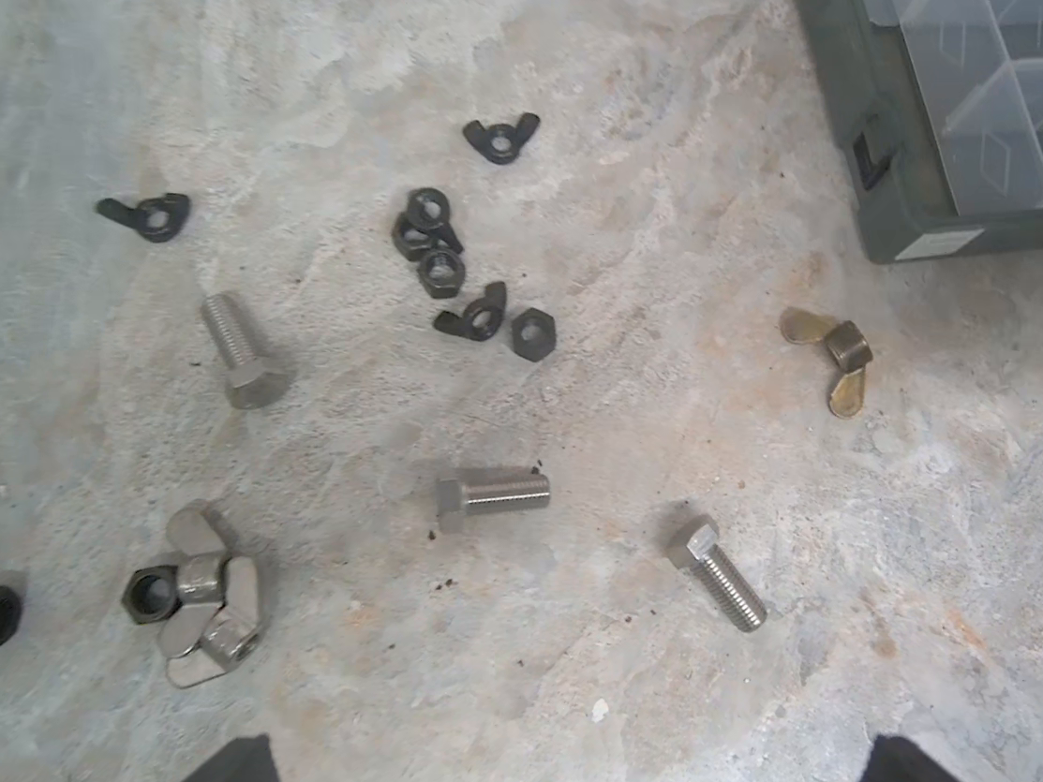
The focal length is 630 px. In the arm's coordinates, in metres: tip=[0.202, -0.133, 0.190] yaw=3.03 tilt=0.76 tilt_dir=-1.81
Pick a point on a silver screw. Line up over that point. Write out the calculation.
Silver screw: pixel (696, 553)
Going straight down, the gripper lands at: (515, 662)
Offset right in the image ~ 0.076 m
Offset up in the image ~ 0.041 m
Image right, in the arm's axes = (cos(yaw), sin(yaw)) = (cos(3.03), sin(3.03)) = (-0.994, 0.111)
Image up, in the arm's axes = (-sin(yaw), cos(yaw)) = (-0.111, -0.994)
Move = offset right * image right + offset up * image up = 0.076 * (-0.994, 0.111) + 0.041 * (-0.111, -0.994) = (-0.080, -0.032) m
Target = tip + move = (0.202, -0.133) + (-0.080, -0.032) = (0.122, -0.165) m
Length of the move = sqrt((-0.080)**2 + (-0.032)**2) = 0.086 m
Lined up to begin with (within 0.02 m)? 0.086 >= 0.02, so no
